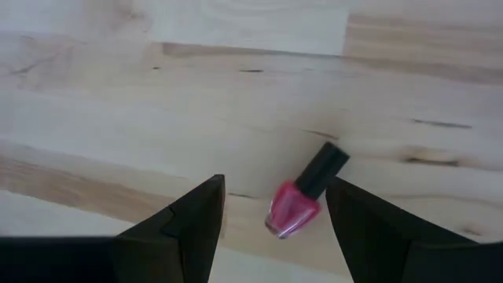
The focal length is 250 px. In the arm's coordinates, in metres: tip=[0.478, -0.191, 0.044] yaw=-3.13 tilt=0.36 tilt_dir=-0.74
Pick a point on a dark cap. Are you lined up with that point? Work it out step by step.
Dark cap: at (325, 165)
Going straight down, the gripper lands at: (291, 160)
Error right in the picture ≈ 0.021 m
Error up in the picture ≈ 0.002 m
Picture right, in the arm's axes = (cos(yaw), sin(yaw)) = (cos(-3.13), sin(-3.13)) = (-1.000, -0.012)
Picture up, in the arm's axes = (-sin(yaw), cos(yaw)) = (0.012, -1.000)
Move = error right * picture right + error up * picture up = 0.021 * (-1.000, -0.012) + 0.002 * (0.012, -1.000) = (-0.021, -0.002) m
New position = tip + move = (0.478, -0.191) + (-0.021, -0.002) = (0.457, -0.193) m
Length of the move = sqrt((-0.021)^2 + (-0.002)^2) = 0.021 m
Lined up (within 0.02 m)? 0.021 >= 0.02, so no
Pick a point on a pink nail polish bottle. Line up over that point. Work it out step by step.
Pink nail polish bottle: at (295, 207)
Going straight down, the gripper lands at: (291, 160)
Error right in the picture ≈ 0.005 m
Error up in the picture ≈ -0.024 m
Picture right, in the arm's axes = (cos(yaw), sin(yaw)) = (cos(-3.13), sin(-3.13)) = (-1.000, -0.012)
Picture up, in the arm's axes = (-sin(yaw), cos(yaw)) = (0.012, -1.000)
Move = error right * picture right + error up * picture up = 0.005 * (-1.000, -0.012) + (-0.024) * (0.012, -1.000) = (-0.005, 0.024) m
New position = tip + move = (0.478, -0.191) + (-0.005, 0.024) = (0.473, -0.167) m
Length of the move = sqrt((-0.005)^2 + 0.024^2) = 0.025 m
Lined up already (within 0.02 m)? 0.025 >= 0.02, so no
